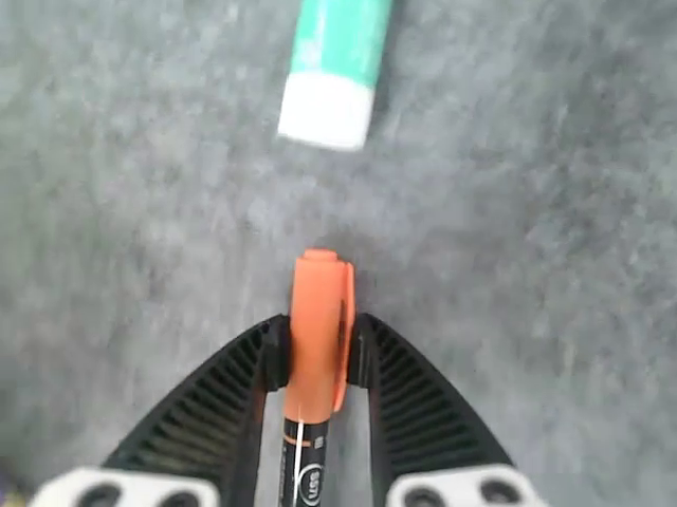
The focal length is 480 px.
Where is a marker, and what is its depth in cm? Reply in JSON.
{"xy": [323, 293], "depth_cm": 11.3}
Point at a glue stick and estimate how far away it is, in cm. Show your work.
Location: (328, 100)
Edge pixels: (291, 61), (377, 77)
Size in pixels = sqrt((377 - 291)^2 + (77 - 61)^2) = 87 px
True size ≈ 2.0 cm
Depth = focal length * true size / size in pixels = 480 * 2.0 / 87 = 11.0 cm
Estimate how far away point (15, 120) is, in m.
0.127
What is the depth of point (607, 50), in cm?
12.1
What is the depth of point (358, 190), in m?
0.127
